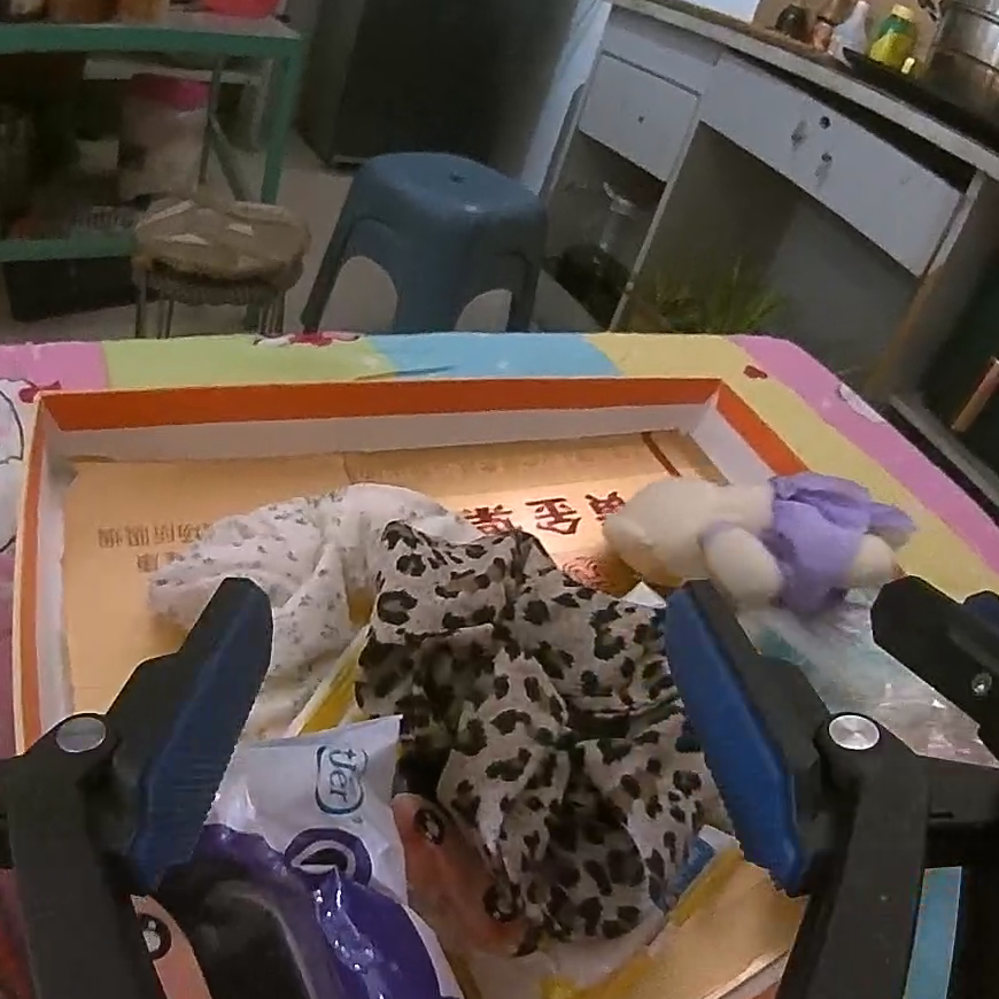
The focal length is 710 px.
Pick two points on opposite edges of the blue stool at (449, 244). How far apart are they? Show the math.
True span ≈ 34.6 cm
Endpoints: (331, 238), (545, 249)
Apparent span = sqrt((545 - 331)^2 + (249 - 238)^2) = 214 px
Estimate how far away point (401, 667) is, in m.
0.14
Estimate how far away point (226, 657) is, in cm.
9.4
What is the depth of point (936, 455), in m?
0.90
